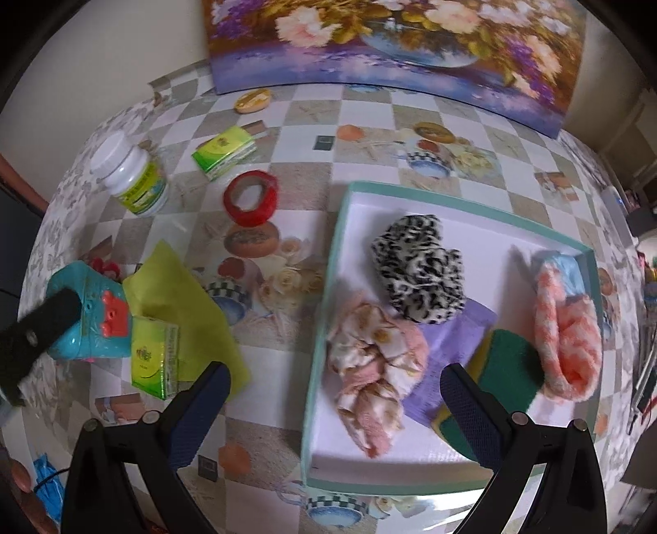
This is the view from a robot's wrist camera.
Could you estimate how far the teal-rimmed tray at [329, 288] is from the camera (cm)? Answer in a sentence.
The depth of the teal-rimmed tray at [329, 288] is 16.7 centimetres.

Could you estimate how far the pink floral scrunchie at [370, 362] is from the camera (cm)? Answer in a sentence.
The depth of the pink floral scrunchie at [370, 362] is 15.1 centimetres.

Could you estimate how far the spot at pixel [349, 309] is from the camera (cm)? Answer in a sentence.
The depth of the spot at pixel [349, 309] is 16.5 centimetres.

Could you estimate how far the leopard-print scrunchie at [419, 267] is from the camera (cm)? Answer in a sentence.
The depth of the leopard-print scrunchie at [419, 267] is 14.7 centimetres.

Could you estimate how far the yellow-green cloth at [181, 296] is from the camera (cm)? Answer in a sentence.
The depth of the yellow-green cloth at [181, 296] is 19.4 centimetres.

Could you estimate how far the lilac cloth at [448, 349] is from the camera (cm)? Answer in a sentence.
The depth of the lilac cloth at [448, 349] is 16.4 centimetres.

